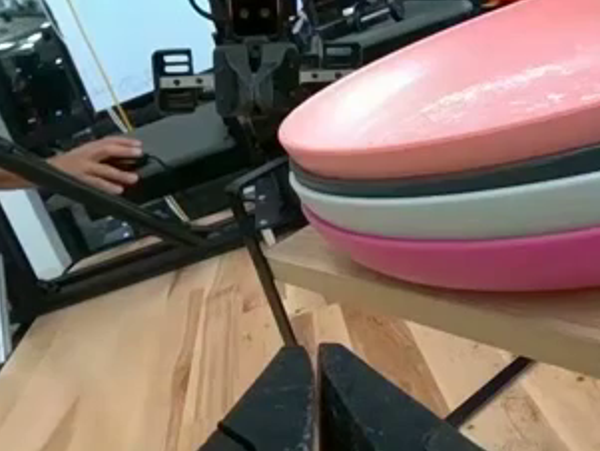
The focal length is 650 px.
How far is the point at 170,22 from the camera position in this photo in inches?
137.32

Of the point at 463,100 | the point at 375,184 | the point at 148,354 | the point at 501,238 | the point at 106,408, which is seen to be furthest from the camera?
the point at 148,354

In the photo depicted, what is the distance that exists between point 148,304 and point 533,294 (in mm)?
584

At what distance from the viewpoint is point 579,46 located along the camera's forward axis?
0.937 ft

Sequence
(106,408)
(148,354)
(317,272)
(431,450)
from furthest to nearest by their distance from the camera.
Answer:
(148,354) → (106,408) → (317,272) → (431,450)

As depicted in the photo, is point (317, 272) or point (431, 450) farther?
point (317, 272)

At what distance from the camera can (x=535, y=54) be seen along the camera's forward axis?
293 millimetres

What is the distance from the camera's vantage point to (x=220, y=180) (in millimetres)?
1143

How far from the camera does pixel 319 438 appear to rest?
88 mm

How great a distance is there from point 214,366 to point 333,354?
1.441 ft

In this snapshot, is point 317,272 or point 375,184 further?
point 317,272

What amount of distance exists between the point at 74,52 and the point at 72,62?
3.72 inches

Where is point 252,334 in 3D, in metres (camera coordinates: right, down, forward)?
(-0.042, 0.095, 0.556)

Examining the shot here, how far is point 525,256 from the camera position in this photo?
154 millimetres

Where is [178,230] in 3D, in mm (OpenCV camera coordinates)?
(-150, 7, 784)

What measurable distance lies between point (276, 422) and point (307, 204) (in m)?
0.140

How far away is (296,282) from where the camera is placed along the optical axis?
0.272 m

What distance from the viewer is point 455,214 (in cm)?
15.7

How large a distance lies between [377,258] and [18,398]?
1.685 ft

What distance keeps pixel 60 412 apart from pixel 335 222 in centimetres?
43.0

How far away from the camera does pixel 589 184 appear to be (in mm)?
139

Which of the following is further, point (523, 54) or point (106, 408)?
point (106, 408)

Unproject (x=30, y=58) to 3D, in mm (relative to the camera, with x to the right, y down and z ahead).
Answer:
(-1601, -987, 3769)
